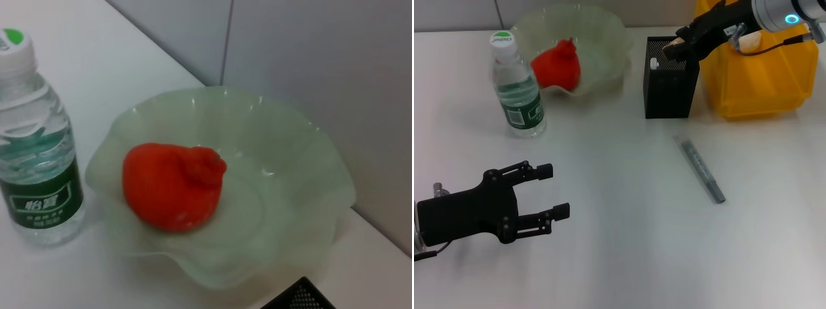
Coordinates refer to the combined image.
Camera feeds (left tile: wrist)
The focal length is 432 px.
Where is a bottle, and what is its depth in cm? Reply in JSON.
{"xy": [28, 135], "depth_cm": 28.1}
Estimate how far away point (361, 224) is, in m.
0.401
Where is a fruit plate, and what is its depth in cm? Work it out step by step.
Position in the image: (303, 192)
Edge pixels: (104, 139), (334, 231)
Size in the image = √((334 - 104)² + (231 - 139)²) = 248 px
Actual size ≈ 20.4 cm
Depth = focal length · actual size / size in the image = 432 · 20.4 / 248 = 35.5 cm
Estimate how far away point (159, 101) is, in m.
0.415
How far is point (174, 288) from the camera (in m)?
0.341
